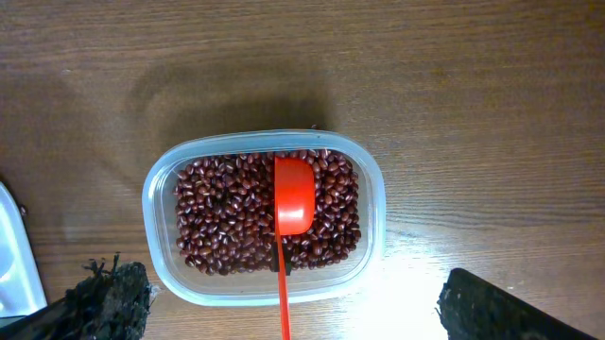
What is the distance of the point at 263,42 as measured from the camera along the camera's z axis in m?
0.253

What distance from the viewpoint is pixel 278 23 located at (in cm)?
25.1

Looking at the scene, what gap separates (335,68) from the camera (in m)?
0.258

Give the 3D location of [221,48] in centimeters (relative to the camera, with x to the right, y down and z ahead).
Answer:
(-6.5, -10.0, 25.3)

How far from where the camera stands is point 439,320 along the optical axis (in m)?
0.308

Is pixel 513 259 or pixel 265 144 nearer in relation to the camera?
pixel 265 144

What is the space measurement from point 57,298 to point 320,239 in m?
0.265

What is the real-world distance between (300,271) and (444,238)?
14.9cm

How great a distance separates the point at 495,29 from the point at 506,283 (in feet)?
0.787

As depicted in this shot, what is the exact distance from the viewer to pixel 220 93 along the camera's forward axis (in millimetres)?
260

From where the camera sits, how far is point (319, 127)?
267mm

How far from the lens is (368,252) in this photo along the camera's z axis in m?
0.218

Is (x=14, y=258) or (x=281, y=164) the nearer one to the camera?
(x=281, y=164)

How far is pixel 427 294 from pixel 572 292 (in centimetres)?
14.8

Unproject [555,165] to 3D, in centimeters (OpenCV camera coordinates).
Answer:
(23.6, -0.3, 28.0)

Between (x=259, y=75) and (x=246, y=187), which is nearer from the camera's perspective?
(x=246, y=187)

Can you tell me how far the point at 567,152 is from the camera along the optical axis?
0.913 feet

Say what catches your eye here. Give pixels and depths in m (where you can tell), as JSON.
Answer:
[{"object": "small dark reddish-brown beans", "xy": [222, 212], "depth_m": 0.227}, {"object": "clear rounded-rectangular plastic tub", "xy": [149, 202]}, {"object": "orange-red plastic scoop", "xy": [294, 193], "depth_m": 0.207}]
